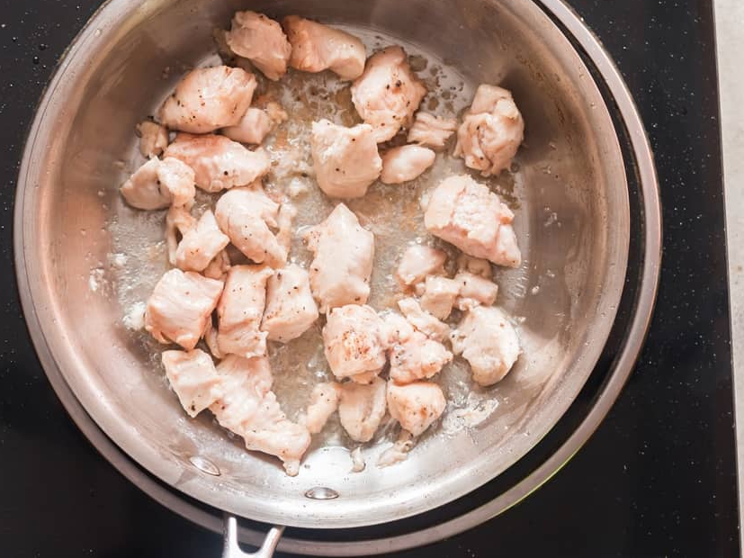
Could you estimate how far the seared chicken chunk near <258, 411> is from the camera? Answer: 52.7 cm.
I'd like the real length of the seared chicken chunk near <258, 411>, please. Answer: 5.6 cm.
